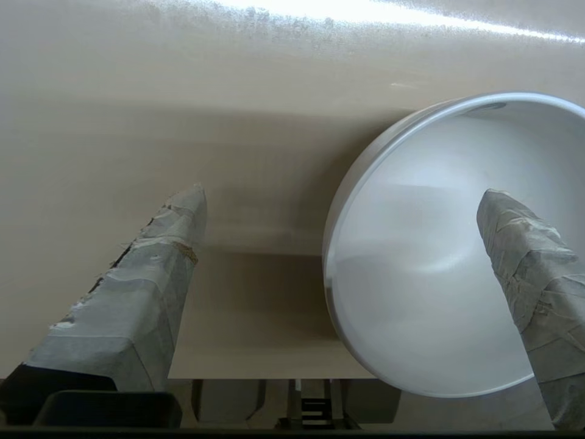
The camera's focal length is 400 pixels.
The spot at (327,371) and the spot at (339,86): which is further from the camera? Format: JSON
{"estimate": "spot at (327,371)"}
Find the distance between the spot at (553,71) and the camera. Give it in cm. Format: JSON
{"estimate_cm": 19.4}
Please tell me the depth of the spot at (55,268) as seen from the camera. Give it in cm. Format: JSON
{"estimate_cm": 19.7}
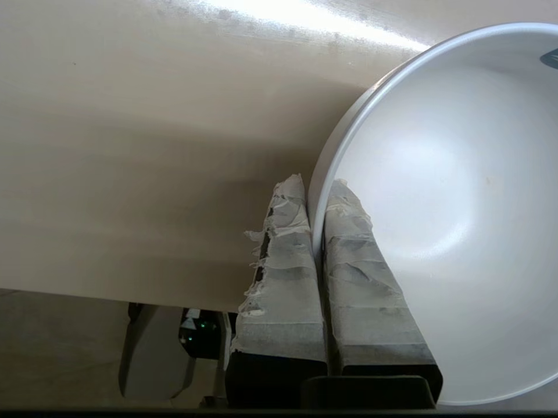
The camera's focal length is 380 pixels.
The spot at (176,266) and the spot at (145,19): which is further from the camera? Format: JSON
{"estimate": "spot at (176,266)"}
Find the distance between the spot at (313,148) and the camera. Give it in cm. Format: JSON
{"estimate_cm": 20.3}
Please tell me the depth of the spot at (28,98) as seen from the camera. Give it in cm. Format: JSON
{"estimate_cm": 17.4}
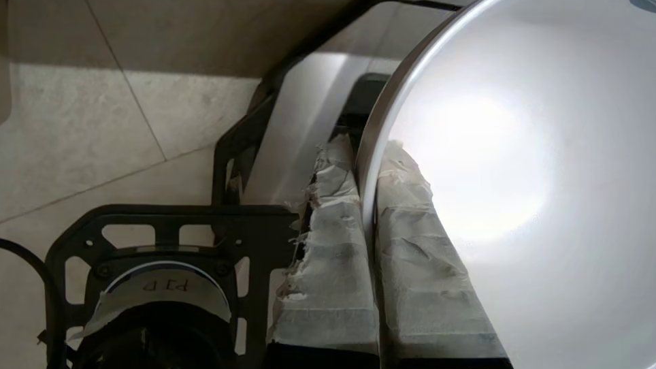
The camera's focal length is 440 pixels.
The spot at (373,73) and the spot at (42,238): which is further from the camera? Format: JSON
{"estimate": "spot at (42,238)"}
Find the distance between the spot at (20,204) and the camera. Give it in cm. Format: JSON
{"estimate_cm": 78.0}
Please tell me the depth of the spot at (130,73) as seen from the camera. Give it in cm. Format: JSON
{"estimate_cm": 74.0}
